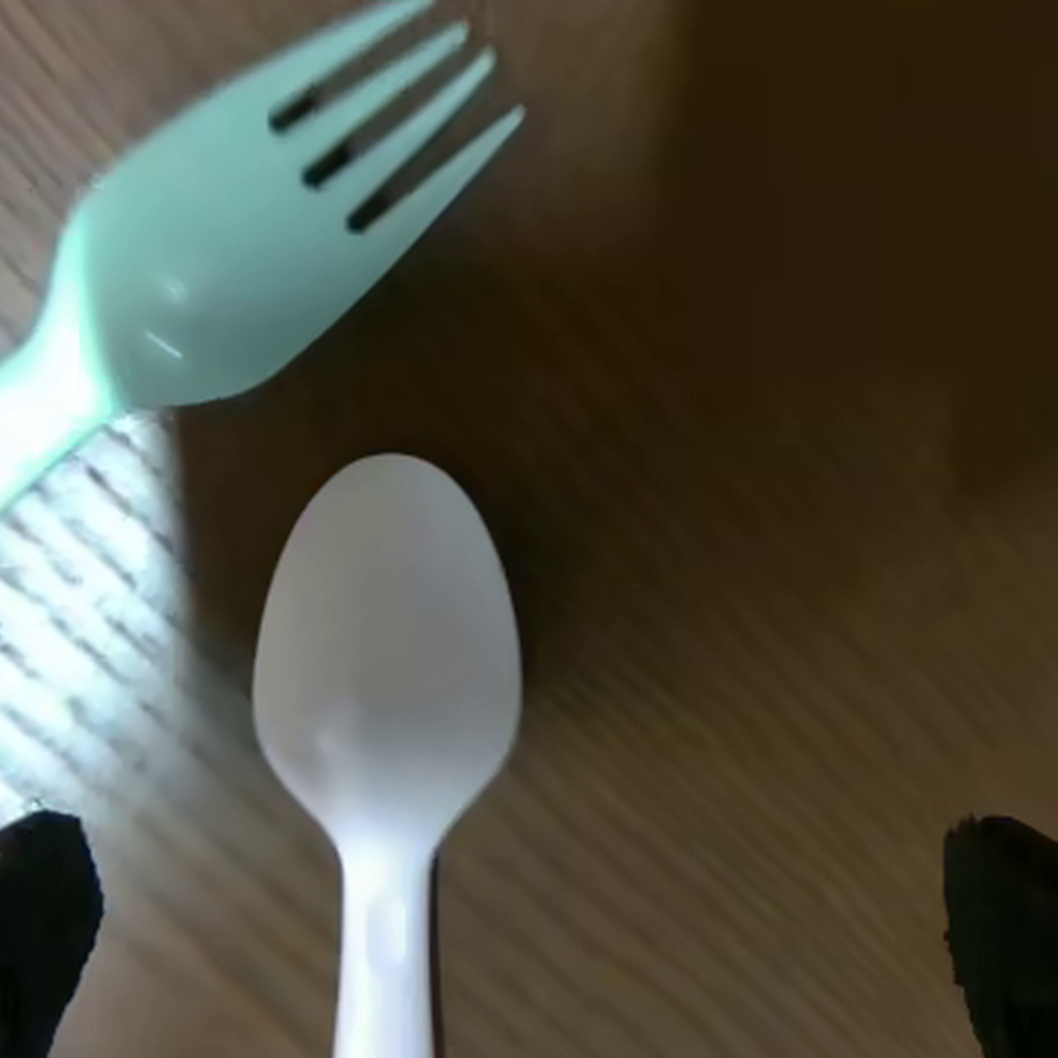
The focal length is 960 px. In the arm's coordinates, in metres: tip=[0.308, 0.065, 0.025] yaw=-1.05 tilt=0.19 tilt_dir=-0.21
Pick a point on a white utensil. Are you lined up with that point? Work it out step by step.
White utensil: pixel (389, 659)
Going straight down, the gripper lands at: (467, 696)
Gap right in the picture ≈ -0.010 m
Gap up in the picture ≈ 0.006 m
Picture right, in the arm's axes = (cos(yaw), sin(yaw)) = (cos(-1.05), sin(-1.05)) = (0.498, -0.867)
Picture up, in the arm's axes = (-sin(yaw), cos(yaw)) = (0.867, 0.498)
Move = gap right × picture right + gap up × picture up = -0.010 × (0.498, -0.867) + 0.006 × (0.867, 0.498) = (0.000, 0.012) m
New position = tip + move = (0.308, 0.065) + (0.000, 0.012) = (0.308, 0.077) m
Length of the move = √(0.000² + 0.012²) = 0.012 m
Lined up (within 0.02 m)? 0.012 < 0.02, so yes
